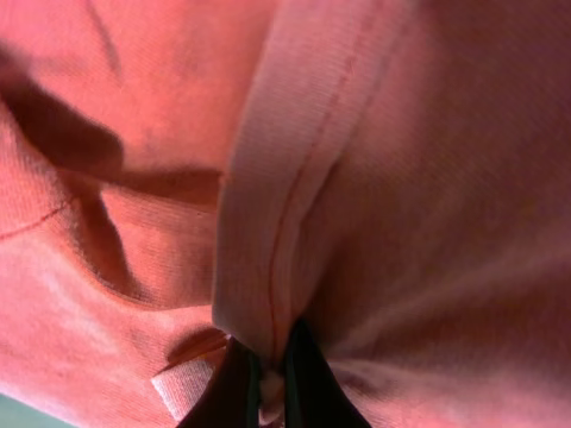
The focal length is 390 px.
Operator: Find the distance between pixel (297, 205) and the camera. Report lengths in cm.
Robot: 8.5 centimeters
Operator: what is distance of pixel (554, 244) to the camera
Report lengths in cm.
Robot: 8.4 centimeters
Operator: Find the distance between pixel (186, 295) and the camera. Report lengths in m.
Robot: 0.092 meters
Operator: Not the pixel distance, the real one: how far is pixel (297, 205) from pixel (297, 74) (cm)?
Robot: 2.7 centimeters
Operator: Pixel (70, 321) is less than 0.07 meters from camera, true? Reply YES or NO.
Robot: NO
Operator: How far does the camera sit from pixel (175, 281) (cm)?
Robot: 9.1 centimeters
